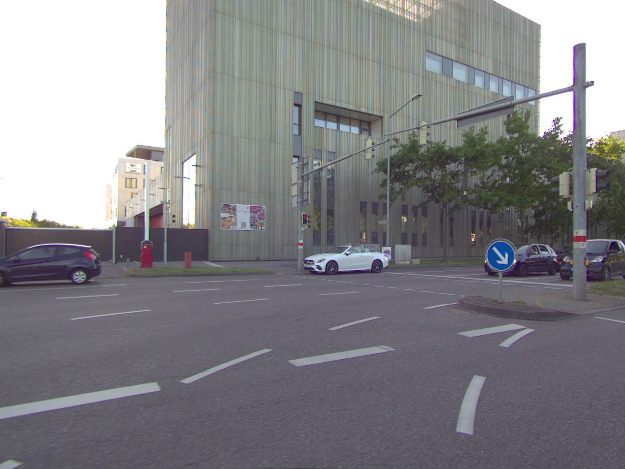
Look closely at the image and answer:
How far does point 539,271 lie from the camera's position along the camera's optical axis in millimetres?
18428

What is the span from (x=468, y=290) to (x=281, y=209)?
20.0 metres

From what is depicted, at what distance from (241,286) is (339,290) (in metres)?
3.28

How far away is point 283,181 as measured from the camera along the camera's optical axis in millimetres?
29370

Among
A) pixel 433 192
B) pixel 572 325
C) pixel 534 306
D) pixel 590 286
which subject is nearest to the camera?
pixel 572 325

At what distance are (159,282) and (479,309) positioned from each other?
33.8ft

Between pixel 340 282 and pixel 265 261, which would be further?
pixel 265 261

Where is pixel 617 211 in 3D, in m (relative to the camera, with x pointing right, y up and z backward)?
(29.19, 2.11, -37.61)

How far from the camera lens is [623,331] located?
6490mm

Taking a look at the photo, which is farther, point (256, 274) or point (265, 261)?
point (265, 261)

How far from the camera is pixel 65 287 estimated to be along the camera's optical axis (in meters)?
12.0

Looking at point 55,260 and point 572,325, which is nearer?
point 572,325

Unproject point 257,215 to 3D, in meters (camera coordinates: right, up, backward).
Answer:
(-4.05, 1.34, -28.20)

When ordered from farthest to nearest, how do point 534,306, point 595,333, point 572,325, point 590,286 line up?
point 590,286
point 534,306
point 572,325
point 595,333

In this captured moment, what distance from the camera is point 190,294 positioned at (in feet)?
33.0

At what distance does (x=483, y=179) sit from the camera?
34905 millimetres

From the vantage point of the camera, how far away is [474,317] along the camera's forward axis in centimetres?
743

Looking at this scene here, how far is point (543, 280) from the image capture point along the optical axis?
13747mm

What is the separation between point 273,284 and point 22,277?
28.6 feet

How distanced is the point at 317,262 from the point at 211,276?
5.38m

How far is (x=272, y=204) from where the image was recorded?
29.0 meters

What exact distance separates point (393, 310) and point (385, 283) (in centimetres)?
551

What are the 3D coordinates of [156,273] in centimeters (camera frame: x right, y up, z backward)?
(-708, -170, -1725)
